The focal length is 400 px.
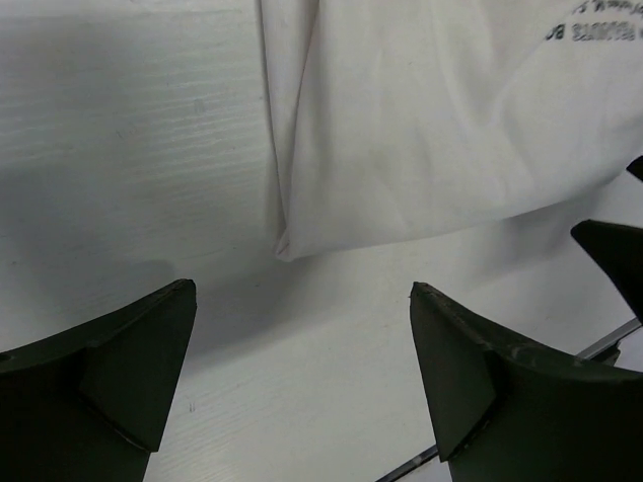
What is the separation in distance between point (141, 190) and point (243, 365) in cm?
10.8

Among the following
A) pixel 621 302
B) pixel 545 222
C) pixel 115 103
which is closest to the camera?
pixel 115 103

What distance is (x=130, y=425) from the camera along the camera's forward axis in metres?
0.099

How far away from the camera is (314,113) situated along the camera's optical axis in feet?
0.496

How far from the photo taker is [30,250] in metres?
0.133

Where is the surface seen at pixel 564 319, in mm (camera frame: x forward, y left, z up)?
(398, -243, -79)

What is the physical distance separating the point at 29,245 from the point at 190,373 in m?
0.093

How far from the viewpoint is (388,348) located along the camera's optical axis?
266mm

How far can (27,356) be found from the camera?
76 mm

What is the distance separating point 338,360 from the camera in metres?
0.246

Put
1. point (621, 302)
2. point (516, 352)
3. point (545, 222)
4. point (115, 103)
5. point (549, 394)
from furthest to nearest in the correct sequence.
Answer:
point (621, 302) → point (545, 222) → point (115, 103) → point (516, 352) → point (549, 394)

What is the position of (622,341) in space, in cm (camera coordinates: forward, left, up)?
(52.9, -40.0, -13.4)

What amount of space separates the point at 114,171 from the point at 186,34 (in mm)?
51

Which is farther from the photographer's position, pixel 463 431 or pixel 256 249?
pixel 256 249

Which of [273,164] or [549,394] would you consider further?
[273,164]

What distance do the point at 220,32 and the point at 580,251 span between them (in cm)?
34.3

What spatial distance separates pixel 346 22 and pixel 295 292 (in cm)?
12.2

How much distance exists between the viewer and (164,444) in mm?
205

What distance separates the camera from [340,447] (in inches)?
11.71

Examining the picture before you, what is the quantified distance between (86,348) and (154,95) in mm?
86

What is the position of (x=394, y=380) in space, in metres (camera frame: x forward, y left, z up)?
(0.290, -0.053, -0.102)

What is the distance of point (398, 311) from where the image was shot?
0.826ft

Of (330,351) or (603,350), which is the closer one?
(330,351)
